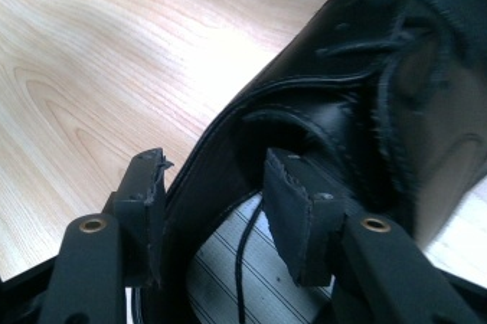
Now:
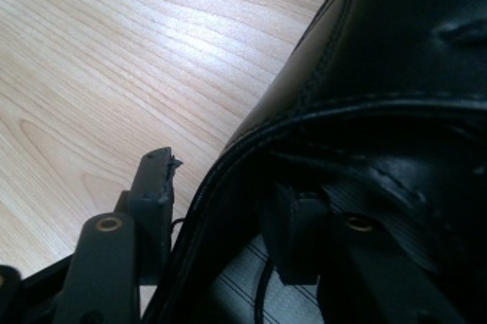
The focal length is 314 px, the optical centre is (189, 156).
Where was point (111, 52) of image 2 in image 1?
[150, 81]
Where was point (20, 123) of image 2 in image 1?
[76, 131]
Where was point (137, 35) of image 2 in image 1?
[170, 69]
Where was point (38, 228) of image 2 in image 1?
[80, 210]
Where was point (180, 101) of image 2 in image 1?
[198, 117]
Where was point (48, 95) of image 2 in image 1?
[99, 111]
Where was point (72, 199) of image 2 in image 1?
[109, 188]
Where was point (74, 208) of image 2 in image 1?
hidden
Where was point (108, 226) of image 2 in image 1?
on the gripper
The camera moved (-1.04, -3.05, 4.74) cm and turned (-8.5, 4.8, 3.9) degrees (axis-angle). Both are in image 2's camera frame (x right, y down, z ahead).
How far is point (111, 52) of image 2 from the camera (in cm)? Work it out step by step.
Match in image 1: (150, 81)
Lens distortion: small
Corrected for the turn = (150, 81) rotated by (8.5, -4.8, -3.9) degrees = (113, 32)
Shift in y = 32 - 52 = -20 px
Pixels from centre = 32 - 156 = -124 px
Depth = (focal length · move down - pixels from centre · move ahead) / shift = (314 · (-3.05) - (-124) · 4.74) / (-20) = (-957.7 - (-587.76)) / (-20) = -369.94 / (-20) = 18.5 cm
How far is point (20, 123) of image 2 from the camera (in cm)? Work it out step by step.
Match in image 1: (76, 131)
Lens distortion: small
Corrected for the turn = (76, 131) rotated by (8.5, -4.8, -3.9) degrees = (39, 91)
Shift in y = 91 - 123 = -32 px
Pixels from centre = 91 - 156 = -65 px
Depth = (focal length · move down - pixels from centre · move ahead) / shift = (314 · (-3.05) - (-65) · 4.74) / (-32) = (-957.7 - (-308.1)) / (-32) = -649.6 / (-32) = 20.3 cm
